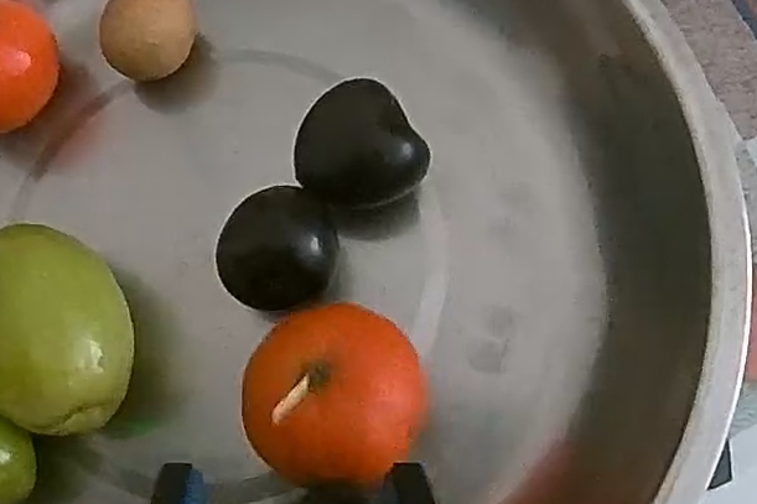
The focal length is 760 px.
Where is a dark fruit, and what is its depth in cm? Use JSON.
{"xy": [361, 152], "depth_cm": 15.3}
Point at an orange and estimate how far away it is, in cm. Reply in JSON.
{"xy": [333, 388], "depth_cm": 13.6}
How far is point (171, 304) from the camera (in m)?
0.178
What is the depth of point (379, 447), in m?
0.136
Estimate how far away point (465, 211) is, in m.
0.168
